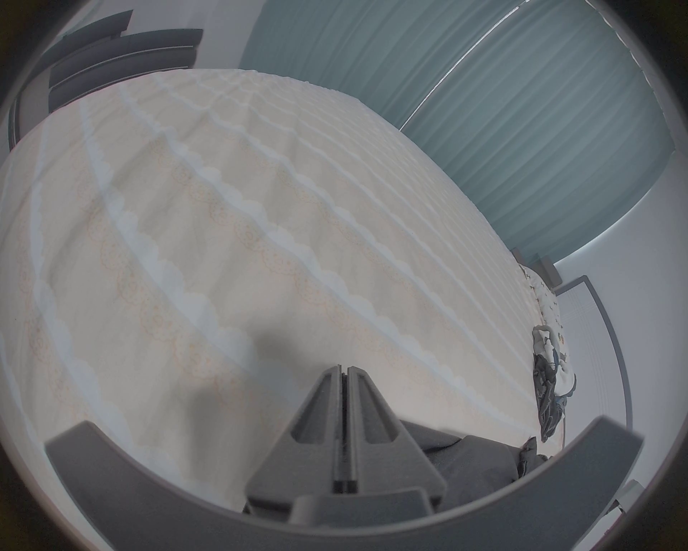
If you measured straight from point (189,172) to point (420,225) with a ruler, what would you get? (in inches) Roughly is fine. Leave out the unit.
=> 12
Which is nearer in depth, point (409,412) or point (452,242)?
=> point (409,412)
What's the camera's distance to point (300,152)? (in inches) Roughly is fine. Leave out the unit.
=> 8
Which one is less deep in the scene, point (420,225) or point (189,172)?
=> point (189,172)
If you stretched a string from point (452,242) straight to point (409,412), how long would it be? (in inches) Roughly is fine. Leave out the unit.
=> 12
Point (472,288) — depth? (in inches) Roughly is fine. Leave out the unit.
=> 11
